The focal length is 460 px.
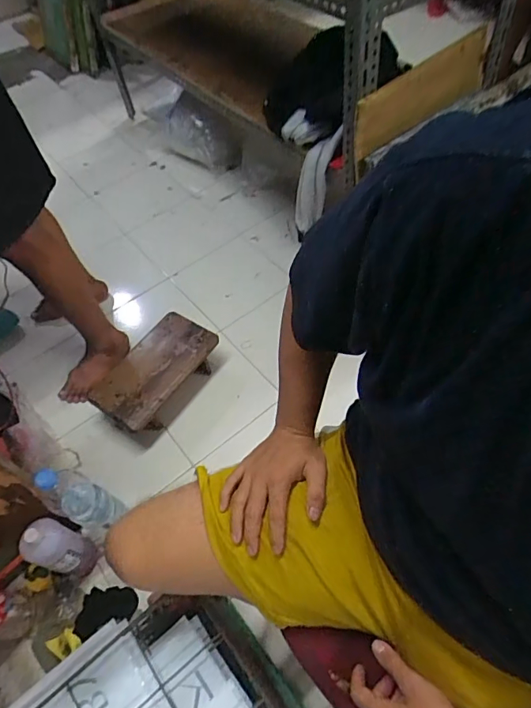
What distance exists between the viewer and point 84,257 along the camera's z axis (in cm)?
156.9

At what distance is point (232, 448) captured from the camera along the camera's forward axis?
1.185m

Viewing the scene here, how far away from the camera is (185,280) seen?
57.09 inches

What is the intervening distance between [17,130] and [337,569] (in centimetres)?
100.2

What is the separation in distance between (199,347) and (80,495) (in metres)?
0.451

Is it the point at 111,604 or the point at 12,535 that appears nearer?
the point at 12,535

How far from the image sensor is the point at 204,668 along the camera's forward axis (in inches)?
26.54

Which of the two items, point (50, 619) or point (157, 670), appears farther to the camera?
point (50, 619)

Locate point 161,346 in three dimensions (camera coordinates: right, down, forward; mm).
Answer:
(-274, -20, 1222)

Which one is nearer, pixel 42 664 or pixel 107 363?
pixel 42 664

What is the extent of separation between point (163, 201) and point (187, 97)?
0.348m

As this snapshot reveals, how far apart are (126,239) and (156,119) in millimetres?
624

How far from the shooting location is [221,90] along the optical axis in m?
1.385

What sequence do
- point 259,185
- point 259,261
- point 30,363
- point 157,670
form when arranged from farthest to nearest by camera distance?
point 259,185 > point 259,261 > point 30,363 > point 157,670

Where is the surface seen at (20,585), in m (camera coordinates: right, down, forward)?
(-0.519, 0.493, 0.986)

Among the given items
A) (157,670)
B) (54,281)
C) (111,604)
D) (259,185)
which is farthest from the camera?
(259,185)

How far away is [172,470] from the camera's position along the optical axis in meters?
1.141

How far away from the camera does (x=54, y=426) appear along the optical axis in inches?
47.49

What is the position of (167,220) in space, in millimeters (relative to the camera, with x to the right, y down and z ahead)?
(-351, -480, 1671)

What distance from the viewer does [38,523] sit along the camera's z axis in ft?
2.876

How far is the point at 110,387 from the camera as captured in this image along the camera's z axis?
44.89 inches

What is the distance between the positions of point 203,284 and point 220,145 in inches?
20.45

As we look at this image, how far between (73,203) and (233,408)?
1.049m
